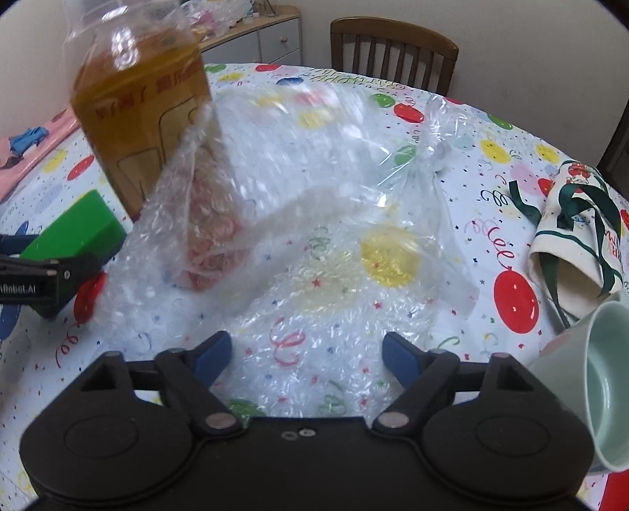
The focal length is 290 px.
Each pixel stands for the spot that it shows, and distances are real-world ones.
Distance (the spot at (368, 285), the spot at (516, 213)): 17 centimeters
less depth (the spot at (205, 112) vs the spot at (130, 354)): the spot at (205, 112)
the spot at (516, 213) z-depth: 22 centimeters
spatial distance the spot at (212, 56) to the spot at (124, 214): 55 centimeters
